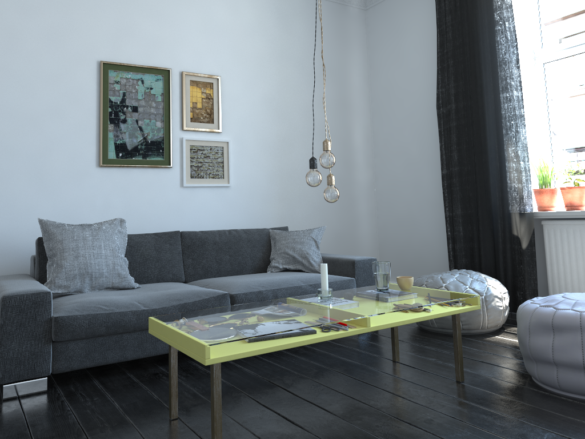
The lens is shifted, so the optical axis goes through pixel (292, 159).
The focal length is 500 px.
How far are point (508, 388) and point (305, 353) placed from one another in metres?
1.13

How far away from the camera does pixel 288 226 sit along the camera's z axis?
4.61 metres

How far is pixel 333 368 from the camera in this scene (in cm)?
263

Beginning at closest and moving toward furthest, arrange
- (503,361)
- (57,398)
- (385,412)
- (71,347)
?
(385,412) → (57,398) → (71,347) → (503,361)

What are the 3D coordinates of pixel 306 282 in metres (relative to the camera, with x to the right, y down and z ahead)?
(0.09, 0.81, 3.30)

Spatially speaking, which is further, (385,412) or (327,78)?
(327,78)

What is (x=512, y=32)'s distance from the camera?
3.83 m

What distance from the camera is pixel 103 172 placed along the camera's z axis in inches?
149

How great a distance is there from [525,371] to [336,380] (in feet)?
3.07

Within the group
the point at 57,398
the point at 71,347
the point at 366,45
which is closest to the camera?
the point at 57,398

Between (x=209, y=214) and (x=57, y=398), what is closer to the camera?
(x=57, y=398)

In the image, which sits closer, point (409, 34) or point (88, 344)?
point (88, 344)

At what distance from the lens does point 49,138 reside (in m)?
3.60

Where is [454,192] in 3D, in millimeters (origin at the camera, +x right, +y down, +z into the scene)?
(1341, 272, 4164)

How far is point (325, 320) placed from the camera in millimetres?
8776

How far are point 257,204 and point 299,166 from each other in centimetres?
58

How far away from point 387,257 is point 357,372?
2.58m

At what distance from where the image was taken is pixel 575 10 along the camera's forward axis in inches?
159

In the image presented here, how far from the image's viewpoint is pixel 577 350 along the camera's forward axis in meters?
2.10

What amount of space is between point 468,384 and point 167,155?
2724mm

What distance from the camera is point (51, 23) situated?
12.1 ft

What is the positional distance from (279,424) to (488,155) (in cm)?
278

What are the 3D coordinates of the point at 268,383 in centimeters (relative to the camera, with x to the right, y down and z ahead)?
(-12, 109, 244)
